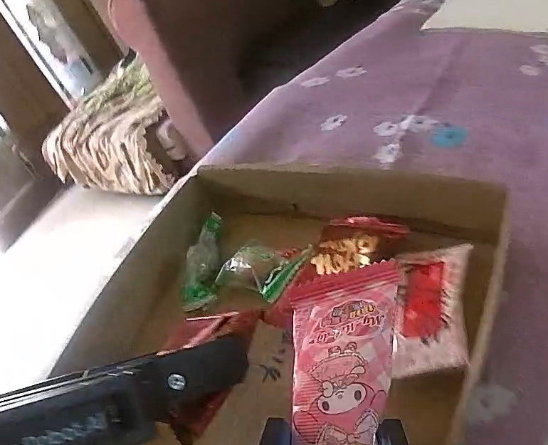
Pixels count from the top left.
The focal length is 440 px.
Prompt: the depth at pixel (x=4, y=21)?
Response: Depth: 2322 mm.

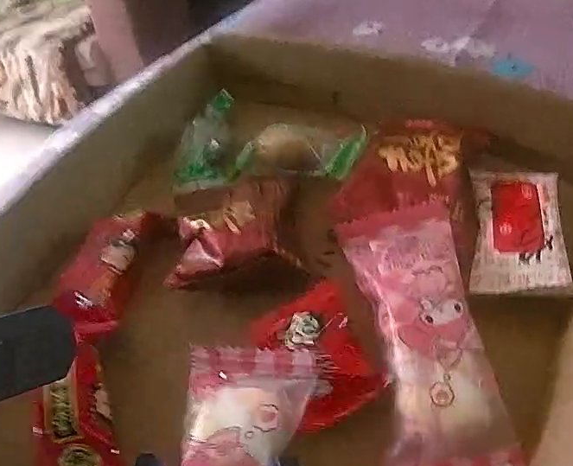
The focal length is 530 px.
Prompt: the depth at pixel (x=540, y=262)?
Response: Depth: 168 mm.

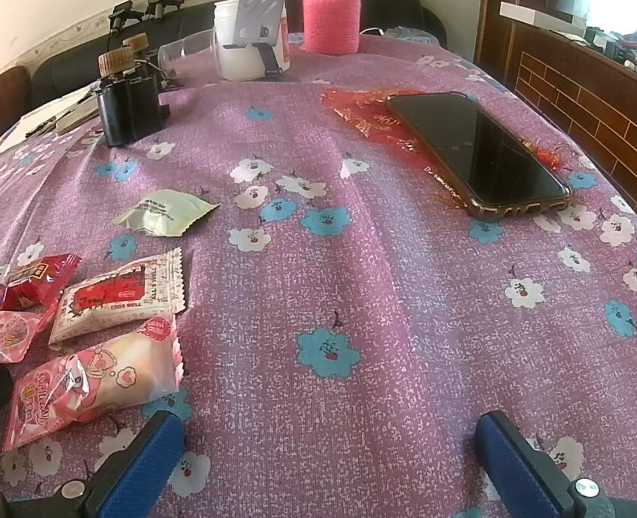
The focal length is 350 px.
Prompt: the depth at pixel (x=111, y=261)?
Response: Depth: 170 mm.

